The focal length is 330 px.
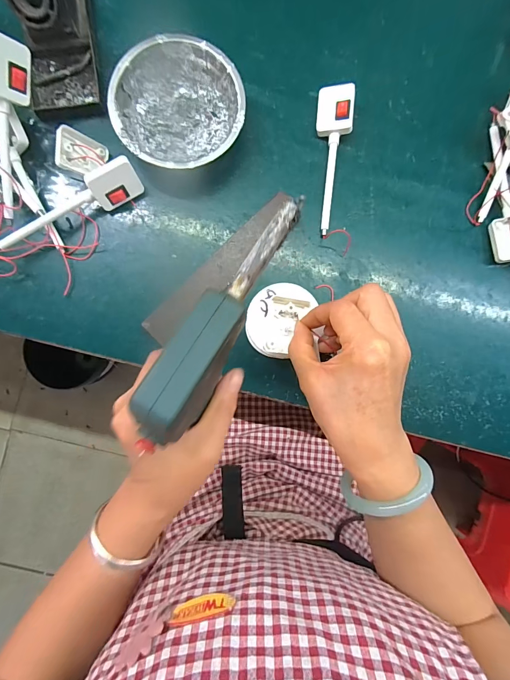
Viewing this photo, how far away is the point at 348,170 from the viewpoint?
1.202 feet

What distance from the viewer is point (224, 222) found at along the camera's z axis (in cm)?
36.2

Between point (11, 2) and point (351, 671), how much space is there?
56.2 centimetres

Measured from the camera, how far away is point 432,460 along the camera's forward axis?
1082 mm

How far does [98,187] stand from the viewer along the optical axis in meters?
0.325

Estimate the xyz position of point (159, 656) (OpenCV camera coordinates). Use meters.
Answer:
(-0.054, 0.180, 0.190)

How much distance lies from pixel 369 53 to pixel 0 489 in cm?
132.2

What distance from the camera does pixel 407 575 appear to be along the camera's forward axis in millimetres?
260

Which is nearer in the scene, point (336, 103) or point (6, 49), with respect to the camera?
point (6, 49)

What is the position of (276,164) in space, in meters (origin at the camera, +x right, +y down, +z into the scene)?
(0.023, -0.193, 0.367)

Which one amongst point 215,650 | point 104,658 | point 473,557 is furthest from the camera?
point 473,557

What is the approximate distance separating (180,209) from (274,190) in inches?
4.12

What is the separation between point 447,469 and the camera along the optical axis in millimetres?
1059

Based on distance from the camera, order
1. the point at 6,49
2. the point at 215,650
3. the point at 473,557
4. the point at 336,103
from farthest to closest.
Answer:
the point at 473,557 → the point at 336,103 → the point at 6,49 → the point at 215,650

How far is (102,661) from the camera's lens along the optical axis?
0.702 feet

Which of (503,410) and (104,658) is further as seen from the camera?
(503,410)

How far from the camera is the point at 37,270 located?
0.351 m

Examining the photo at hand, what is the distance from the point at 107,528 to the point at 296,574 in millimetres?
148

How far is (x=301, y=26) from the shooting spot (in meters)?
0.372

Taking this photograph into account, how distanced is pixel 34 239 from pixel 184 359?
0.915 ft

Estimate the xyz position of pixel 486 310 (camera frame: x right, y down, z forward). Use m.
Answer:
(0.255, -0.032, 0.368)

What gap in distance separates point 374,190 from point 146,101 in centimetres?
26.3

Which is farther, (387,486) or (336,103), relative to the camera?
(336,103)
